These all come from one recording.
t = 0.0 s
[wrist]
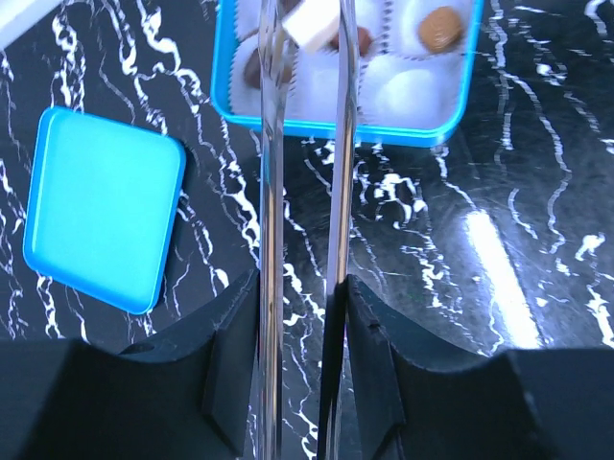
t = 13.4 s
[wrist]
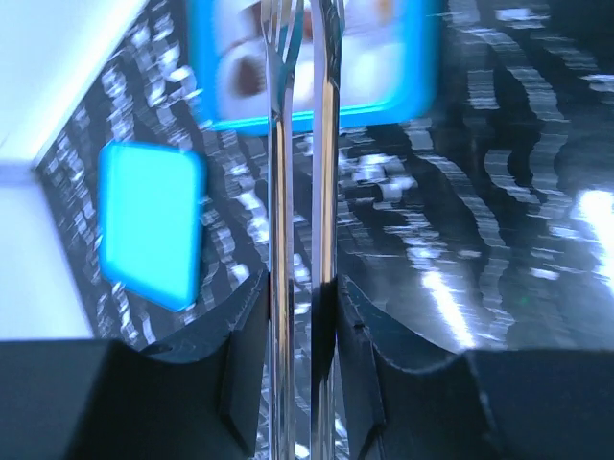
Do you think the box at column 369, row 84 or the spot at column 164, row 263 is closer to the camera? box at column 369, row 84
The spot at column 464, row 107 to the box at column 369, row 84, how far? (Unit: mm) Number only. 75
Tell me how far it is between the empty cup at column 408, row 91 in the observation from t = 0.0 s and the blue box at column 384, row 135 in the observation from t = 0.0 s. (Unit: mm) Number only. 60
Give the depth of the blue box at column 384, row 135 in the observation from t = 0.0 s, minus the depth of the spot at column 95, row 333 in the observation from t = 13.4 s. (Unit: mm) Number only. -319
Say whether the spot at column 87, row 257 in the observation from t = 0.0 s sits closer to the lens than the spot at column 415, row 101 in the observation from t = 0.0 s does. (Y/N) N
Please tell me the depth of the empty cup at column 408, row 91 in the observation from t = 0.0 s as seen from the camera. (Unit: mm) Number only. 293
